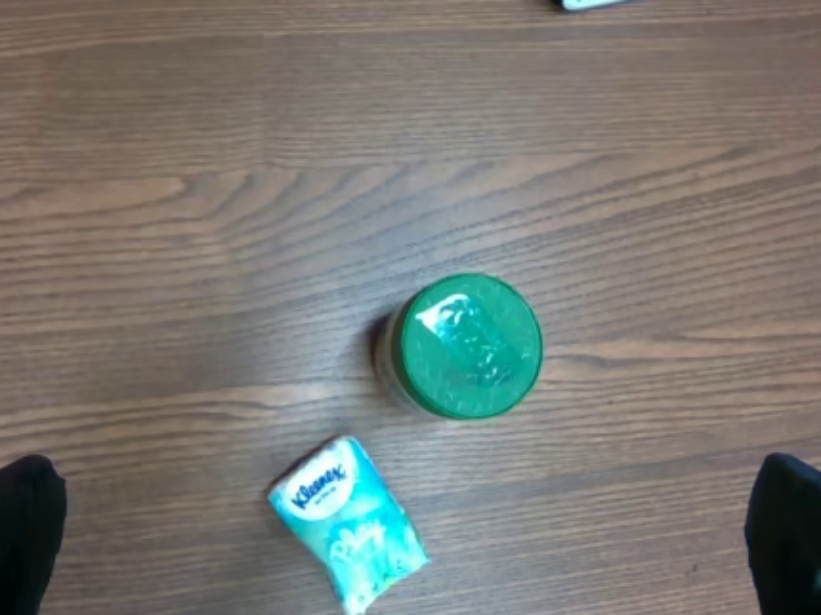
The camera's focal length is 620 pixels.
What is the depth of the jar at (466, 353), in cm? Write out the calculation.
True span ≈ 6.6 cm
Endpoints: (410, 297), (517, 404)
Span in pixels = √((517 - 410)² + (404 - 297)²) = 151 px
Distance from the camera = focal length · true span / span in pixels = 620 · 6.6 / 151 = 27.1 cm
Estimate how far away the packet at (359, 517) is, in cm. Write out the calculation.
True span ≈ 4.6 cm
Endpoints: (312, 550), (393, 495)
Span in pixels = √((393 - 312)² + (550 - 495)²) = 98 px
Distance from the camera = focal length · true span / span in pixels = 620 · 4.6 / 98 = 29.1 cm
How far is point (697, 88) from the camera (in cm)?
42.0
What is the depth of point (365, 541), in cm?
29.8
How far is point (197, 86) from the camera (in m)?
0.368
